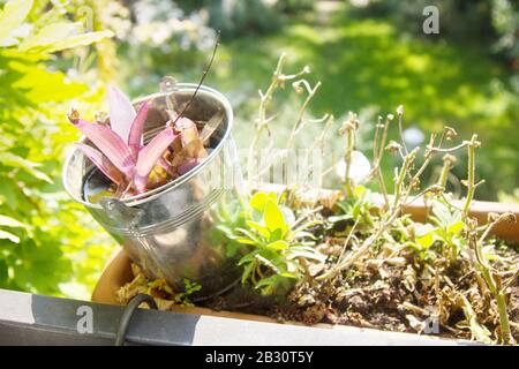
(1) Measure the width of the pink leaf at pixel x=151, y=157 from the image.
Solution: Roughly 1.3 centimeters.
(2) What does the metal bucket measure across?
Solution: Roughly 10.9 centimeters.
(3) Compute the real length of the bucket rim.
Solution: Roughly 11.4 centimeters.
